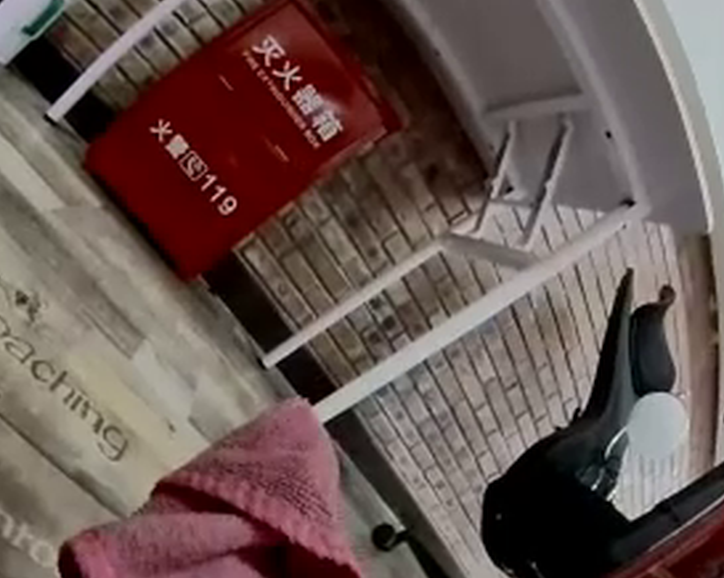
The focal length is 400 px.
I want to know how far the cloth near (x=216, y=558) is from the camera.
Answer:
about 6.9 centimeters
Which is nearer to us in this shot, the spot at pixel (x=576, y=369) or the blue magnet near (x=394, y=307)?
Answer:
blue magnet not found
